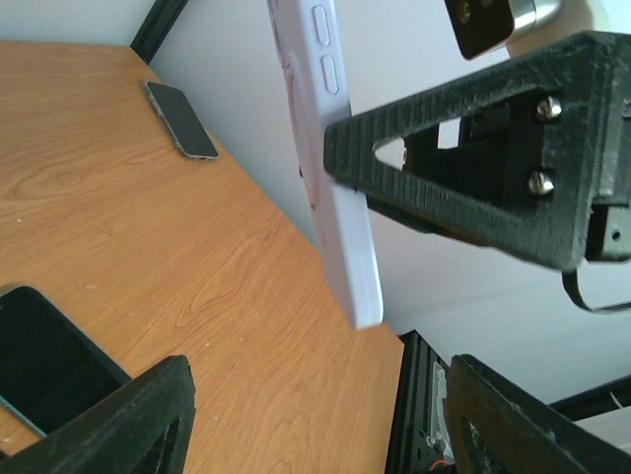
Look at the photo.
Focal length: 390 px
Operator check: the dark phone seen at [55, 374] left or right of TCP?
left
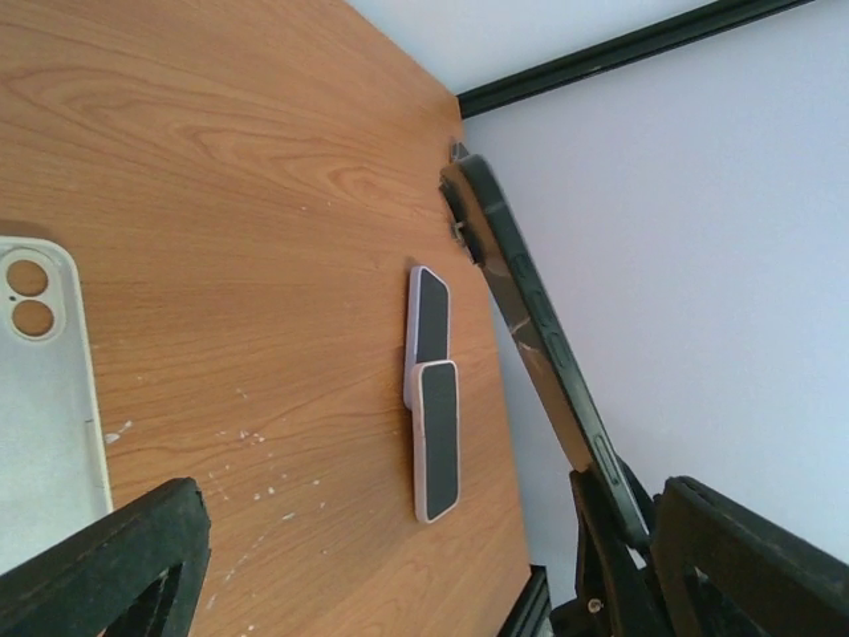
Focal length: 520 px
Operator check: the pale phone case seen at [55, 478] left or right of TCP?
left
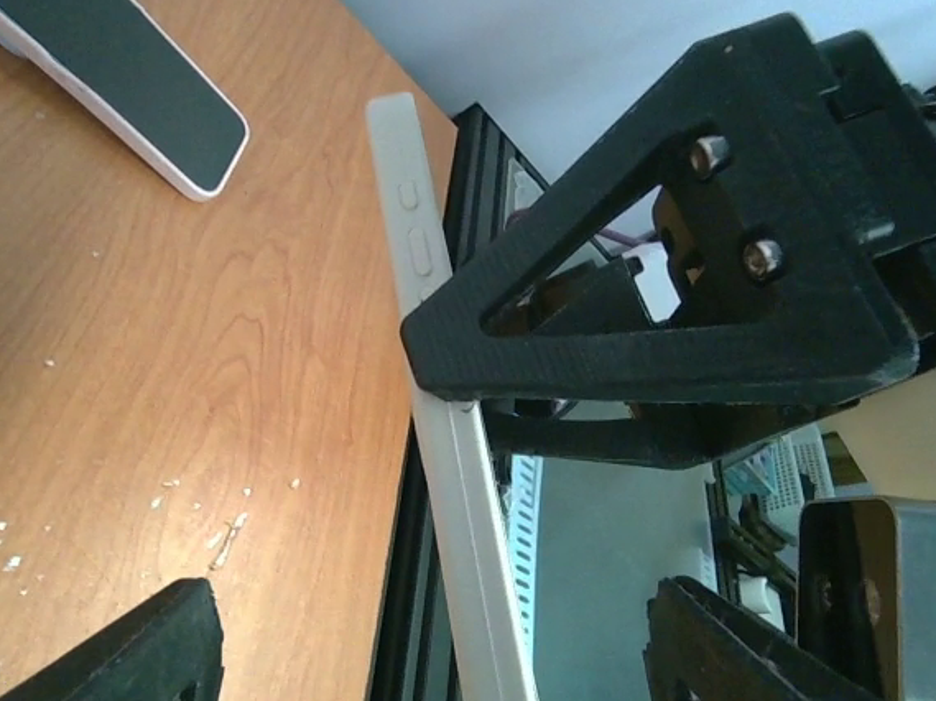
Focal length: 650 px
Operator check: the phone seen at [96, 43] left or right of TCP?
left
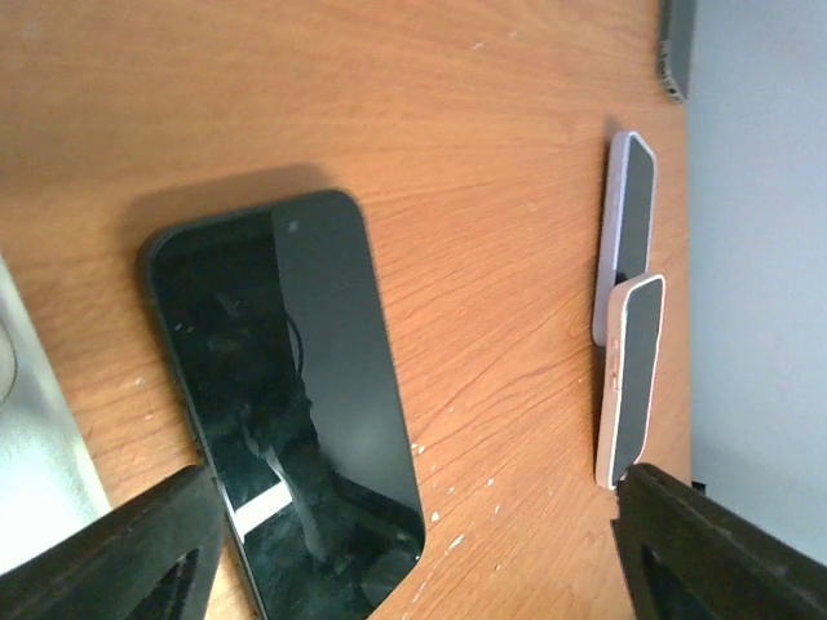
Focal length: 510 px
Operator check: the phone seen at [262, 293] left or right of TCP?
left
